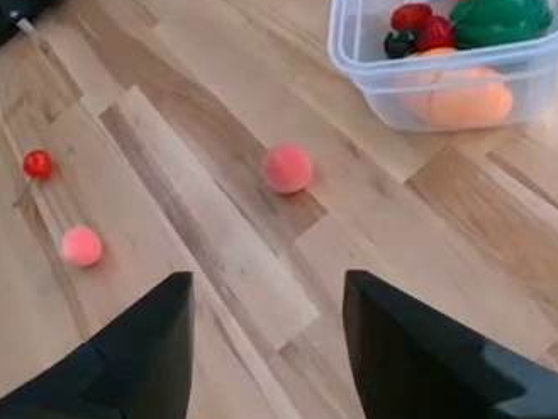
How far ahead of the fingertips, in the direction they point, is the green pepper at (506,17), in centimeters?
22.9 cm.

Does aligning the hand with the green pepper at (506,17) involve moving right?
Yes.

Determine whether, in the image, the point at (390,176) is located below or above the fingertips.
Above.

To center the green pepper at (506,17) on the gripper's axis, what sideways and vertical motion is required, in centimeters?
Right: 14.6 cm; up: 4.3 cm.

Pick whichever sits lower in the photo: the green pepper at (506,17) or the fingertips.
The fingertips.

